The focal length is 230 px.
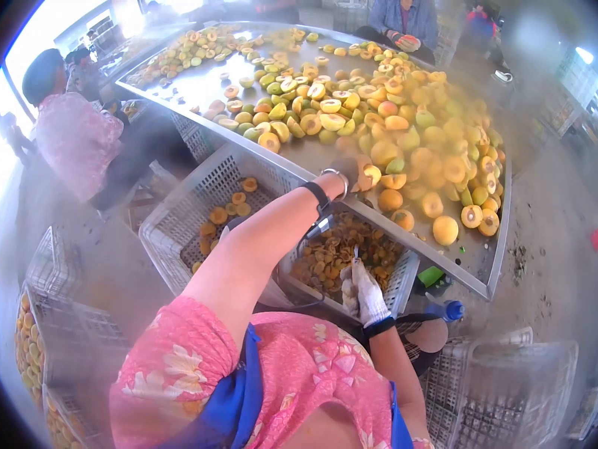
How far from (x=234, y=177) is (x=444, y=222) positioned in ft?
2.580

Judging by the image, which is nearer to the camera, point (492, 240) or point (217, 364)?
point (217, 364)

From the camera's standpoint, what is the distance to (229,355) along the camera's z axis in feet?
0.574

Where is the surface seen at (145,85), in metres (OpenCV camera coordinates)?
(-0.852, -0.746, 0.860)

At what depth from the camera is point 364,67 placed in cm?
85.9

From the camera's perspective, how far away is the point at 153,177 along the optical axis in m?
1.089

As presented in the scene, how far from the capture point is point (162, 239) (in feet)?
2.496

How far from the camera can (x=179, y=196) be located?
2.462 feet

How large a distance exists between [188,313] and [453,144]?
0.647 m

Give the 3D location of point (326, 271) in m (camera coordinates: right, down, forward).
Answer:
(0.094, 0.161, 0.762)

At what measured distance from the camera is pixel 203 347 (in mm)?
160

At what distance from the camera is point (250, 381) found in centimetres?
16.4

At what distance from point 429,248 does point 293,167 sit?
1.150 feet

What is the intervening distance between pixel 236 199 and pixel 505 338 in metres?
1.288

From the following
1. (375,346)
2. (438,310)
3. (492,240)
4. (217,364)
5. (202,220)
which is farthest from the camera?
(202,220)

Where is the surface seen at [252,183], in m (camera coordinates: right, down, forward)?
(-0.207, -0.182, 0.990)

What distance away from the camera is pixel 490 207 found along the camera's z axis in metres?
0.456

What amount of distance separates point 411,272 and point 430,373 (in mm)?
474

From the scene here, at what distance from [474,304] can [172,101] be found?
1.583 m

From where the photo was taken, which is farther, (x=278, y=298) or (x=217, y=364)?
(x=278, y=298)

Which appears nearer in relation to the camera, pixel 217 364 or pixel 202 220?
pixel 217 364

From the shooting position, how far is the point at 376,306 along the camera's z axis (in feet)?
1.344

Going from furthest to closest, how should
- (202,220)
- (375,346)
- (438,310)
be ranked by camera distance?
1. (202,220)
2. (438,310)
3. (375,346)
